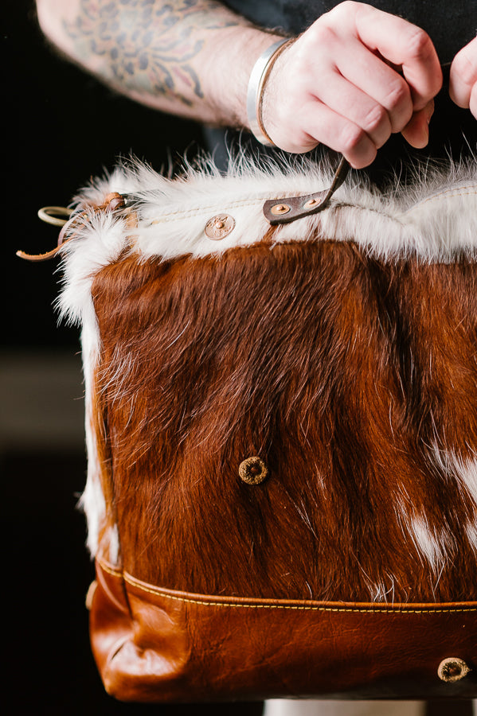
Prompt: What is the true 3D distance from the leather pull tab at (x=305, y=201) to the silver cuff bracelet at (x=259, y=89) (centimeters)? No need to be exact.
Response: 9 centimeters

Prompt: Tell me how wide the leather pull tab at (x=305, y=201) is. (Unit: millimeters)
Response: 13 millimeters

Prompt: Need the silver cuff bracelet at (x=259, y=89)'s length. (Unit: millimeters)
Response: 65 millimeters

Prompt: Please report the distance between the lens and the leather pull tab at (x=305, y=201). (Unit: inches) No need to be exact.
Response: 18 inches

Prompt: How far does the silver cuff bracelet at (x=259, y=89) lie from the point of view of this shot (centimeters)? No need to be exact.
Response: 48 centimeters

